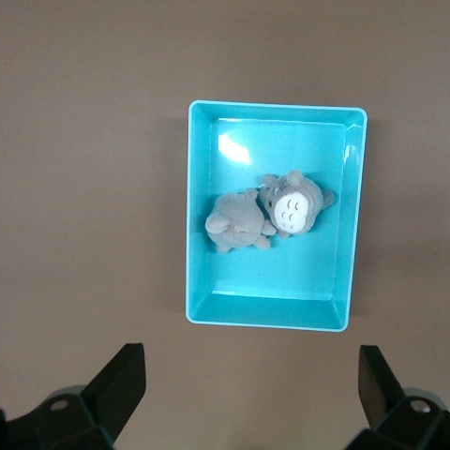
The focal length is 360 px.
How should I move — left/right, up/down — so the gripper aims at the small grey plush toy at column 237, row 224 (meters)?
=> Left 0.046 metres, then up 0.035 metres
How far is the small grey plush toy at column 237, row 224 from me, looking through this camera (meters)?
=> ~0.545 metres
